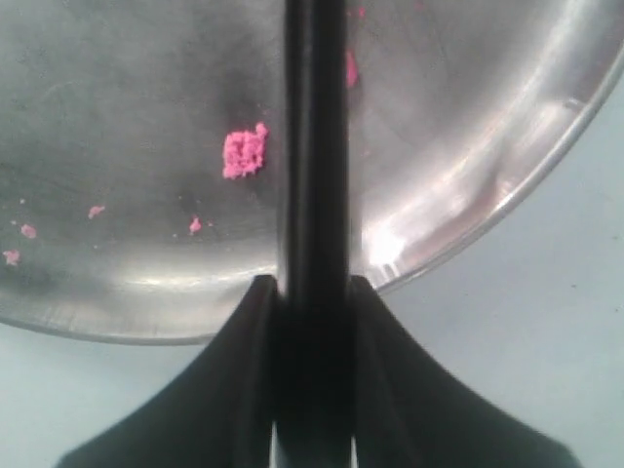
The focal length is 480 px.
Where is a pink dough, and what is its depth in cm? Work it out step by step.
Pixel: (244, 146)
Edge pixels: (223, 147), (264, 153)
Span in pixels = sqrt((264 - 223)**2 + (153 - 147)**2) = 41 px
Real span ~ 1.2 cm
Distance from the camera = focal length * real span / span in pixels = 480 * 1.2 / 41 = 14.0 cm
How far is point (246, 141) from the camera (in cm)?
14.6
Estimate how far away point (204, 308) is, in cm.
14.8
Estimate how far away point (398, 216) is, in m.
0.155
